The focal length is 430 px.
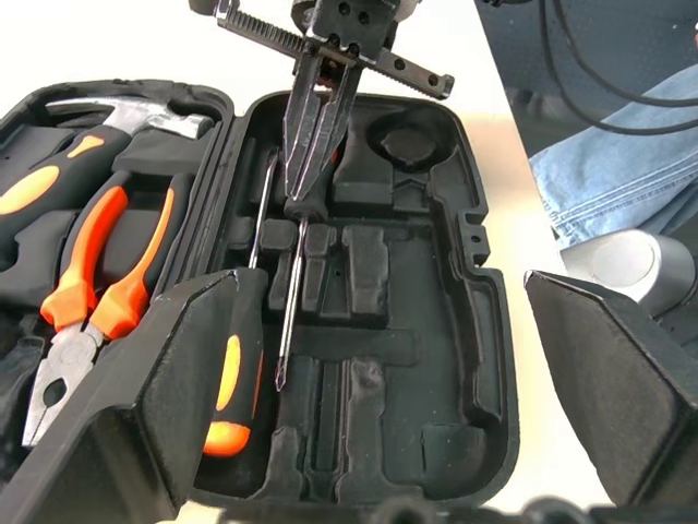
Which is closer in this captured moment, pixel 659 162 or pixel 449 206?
pixel 449 206

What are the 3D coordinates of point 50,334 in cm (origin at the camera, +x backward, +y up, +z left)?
(-18.7, -3.2, 13.0)

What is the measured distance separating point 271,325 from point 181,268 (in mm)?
49

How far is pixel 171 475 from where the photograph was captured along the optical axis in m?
0.067

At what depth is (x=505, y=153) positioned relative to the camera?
29.8 centimetres

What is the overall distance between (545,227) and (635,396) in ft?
0.700

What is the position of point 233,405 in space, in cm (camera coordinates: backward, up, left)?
(-16.7, -5.5, 4.4)

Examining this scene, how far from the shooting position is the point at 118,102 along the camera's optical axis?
26.9 centimetres

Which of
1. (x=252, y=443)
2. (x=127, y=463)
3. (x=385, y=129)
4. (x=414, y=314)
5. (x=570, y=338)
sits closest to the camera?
(x=127, y=463)

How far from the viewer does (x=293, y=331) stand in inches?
7.91

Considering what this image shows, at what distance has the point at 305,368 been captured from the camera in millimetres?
186

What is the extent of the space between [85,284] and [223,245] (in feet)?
0.205

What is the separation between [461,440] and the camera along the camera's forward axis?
175mm

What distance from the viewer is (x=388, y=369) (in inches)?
7.64

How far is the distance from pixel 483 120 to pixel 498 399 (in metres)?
0.220

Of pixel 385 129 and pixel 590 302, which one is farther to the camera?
pixel 385 129

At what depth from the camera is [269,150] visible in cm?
26.5

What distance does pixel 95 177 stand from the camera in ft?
0.775

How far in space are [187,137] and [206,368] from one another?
21.5 centimetres

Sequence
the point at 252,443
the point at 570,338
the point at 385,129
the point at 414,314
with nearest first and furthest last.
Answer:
1. the point at 570,338
2. the point at 252,443
3. the point at 414,314
4. the point at 385,129

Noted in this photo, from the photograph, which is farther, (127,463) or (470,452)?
(470,452)

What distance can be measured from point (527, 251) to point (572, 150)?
0.689m

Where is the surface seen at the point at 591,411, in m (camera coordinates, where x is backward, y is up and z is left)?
(-0.077, -0.027, -0.044)
